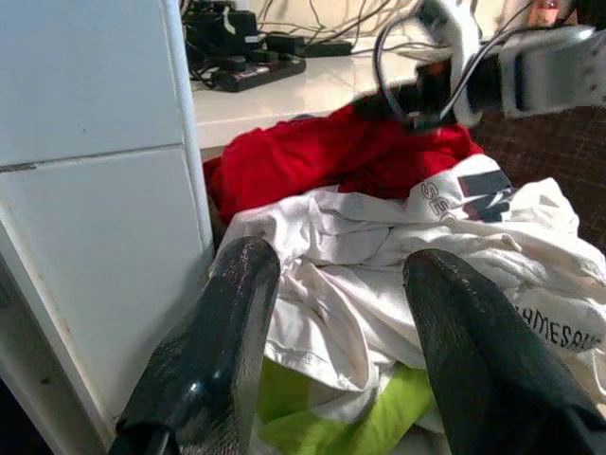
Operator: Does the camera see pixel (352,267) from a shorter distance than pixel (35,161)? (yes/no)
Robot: No.
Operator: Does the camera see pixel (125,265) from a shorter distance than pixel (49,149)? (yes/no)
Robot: No.
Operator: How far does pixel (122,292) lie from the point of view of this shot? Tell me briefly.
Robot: Pixel (122,292) lies at roughly 35.0 cm from the camera.
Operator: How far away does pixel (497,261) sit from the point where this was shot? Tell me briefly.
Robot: From the viewpoint of this photo, pixel (497,261) is 33.4 cm away.
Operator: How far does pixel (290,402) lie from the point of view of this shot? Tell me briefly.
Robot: Measured from the camera, pixel (290,402) is 32.3 cm away.
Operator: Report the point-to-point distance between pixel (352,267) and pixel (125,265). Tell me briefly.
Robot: From pixel (352,267) to pixel (125,265) it is 19.9 cm.
